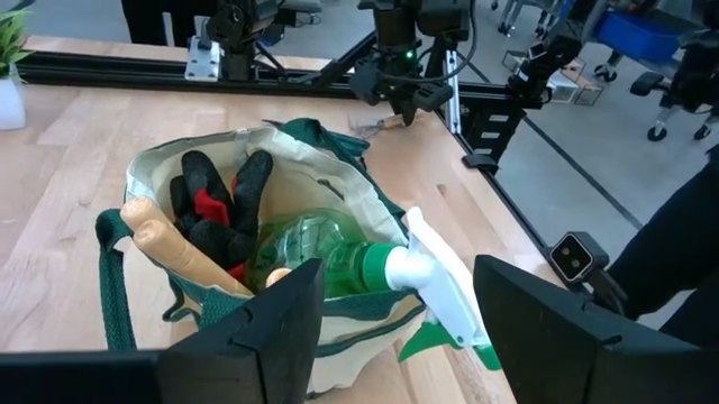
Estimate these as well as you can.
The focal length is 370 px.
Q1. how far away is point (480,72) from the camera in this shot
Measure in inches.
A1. 132.1 inches

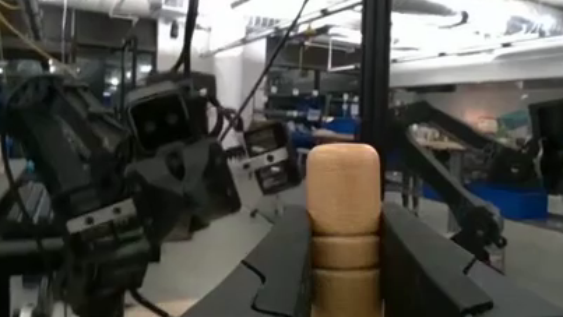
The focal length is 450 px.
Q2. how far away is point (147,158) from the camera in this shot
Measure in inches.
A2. 14.4 inches

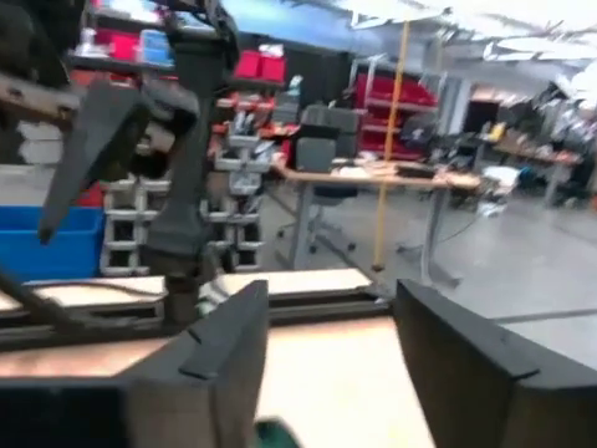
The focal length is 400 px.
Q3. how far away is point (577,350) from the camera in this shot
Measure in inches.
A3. 93.8 inches

